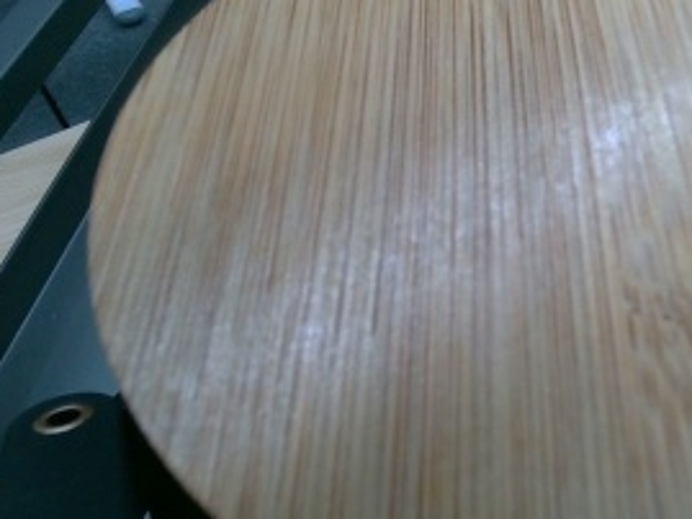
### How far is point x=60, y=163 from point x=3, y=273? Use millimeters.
227 mm

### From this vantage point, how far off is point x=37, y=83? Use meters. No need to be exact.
0.17 m

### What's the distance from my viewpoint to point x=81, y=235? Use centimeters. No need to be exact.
20 cm

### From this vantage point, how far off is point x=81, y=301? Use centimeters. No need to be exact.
19 cm

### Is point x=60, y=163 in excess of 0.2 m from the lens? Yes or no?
yes

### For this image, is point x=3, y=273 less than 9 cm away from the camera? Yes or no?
no

